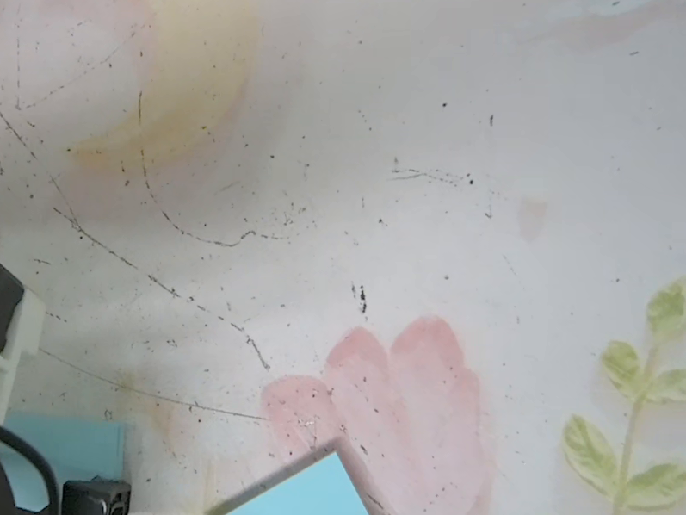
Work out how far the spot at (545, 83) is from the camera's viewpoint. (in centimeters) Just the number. 31.4
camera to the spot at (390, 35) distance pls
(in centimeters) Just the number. 32.0
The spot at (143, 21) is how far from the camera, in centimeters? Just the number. 32.6
